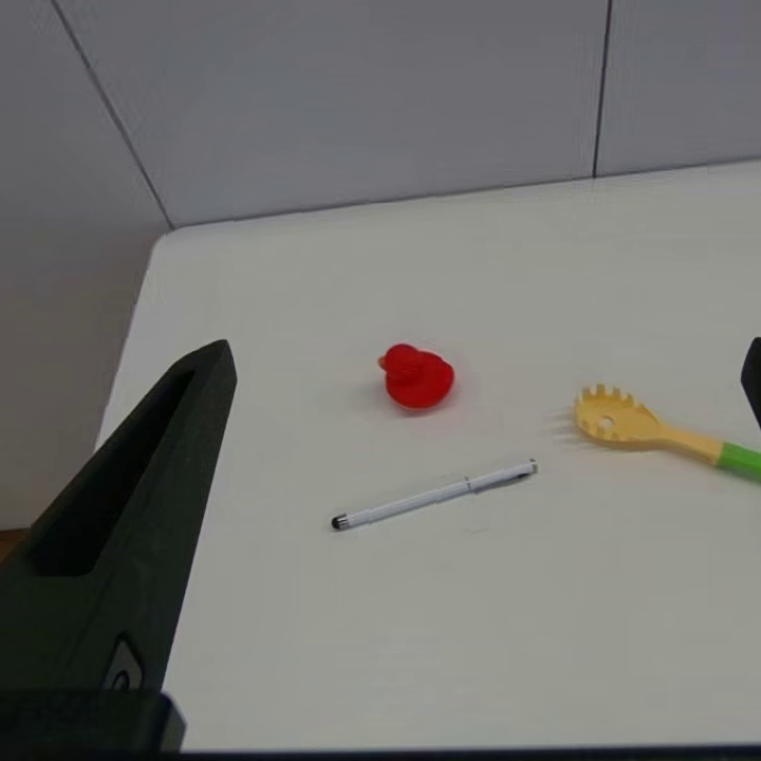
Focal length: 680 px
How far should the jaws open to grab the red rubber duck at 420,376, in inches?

2.0in

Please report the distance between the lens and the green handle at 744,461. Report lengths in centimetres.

43.1cm

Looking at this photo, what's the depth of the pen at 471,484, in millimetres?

450mm

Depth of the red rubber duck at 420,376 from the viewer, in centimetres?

48.2cm

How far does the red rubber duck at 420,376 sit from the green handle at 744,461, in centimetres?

22.1cm

